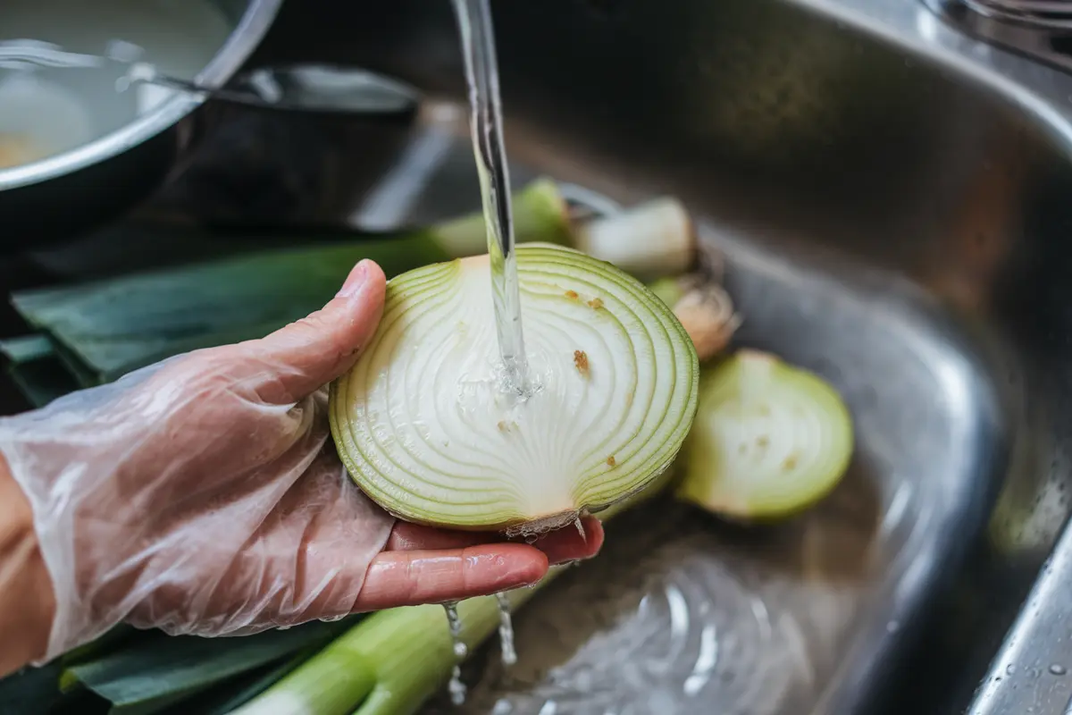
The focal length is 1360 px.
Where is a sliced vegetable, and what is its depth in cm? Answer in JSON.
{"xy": [497, 437], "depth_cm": 39.7}
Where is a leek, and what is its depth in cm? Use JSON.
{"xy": [278, 286], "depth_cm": 51.2}
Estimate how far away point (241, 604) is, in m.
0.404
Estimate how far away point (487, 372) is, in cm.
40.3
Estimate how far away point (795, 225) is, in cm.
60.6
